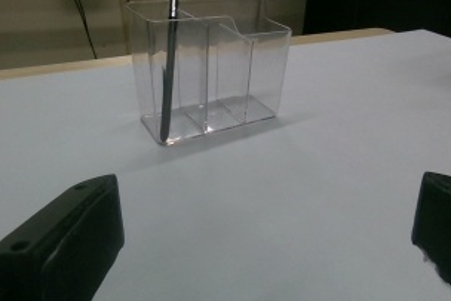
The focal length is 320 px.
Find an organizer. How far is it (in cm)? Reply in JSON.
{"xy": [232, 43], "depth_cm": 25.0}
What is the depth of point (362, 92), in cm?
38.9
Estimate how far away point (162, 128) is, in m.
0.263
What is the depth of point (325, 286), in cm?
17.7
